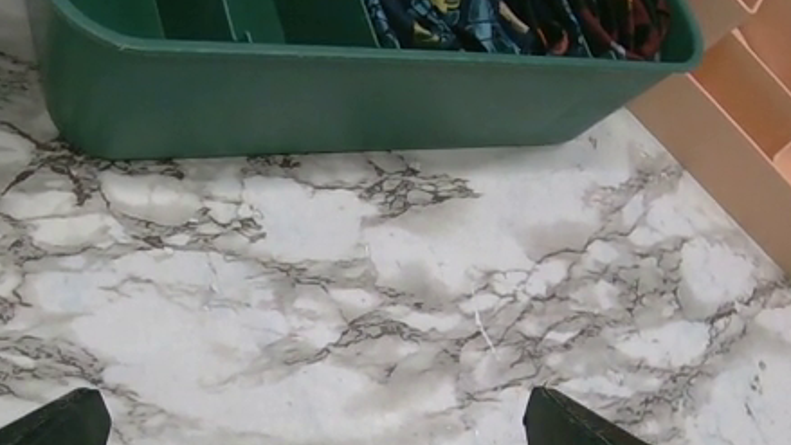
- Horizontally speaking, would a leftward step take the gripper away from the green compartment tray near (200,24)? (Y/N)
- N
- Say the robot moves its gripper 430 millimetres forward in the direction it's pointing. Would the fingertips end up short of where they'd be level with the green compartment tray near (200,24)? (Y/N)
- N
